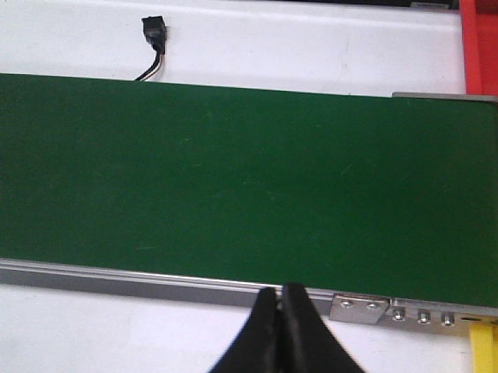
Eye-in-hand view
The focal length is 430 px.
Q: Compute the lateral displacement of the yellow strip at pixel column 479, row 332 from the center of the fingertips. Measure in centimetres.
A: 12.6 centimetres to the right
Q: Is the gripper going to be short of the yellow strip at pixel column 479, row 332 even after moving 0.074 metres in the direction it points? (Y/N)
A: Y
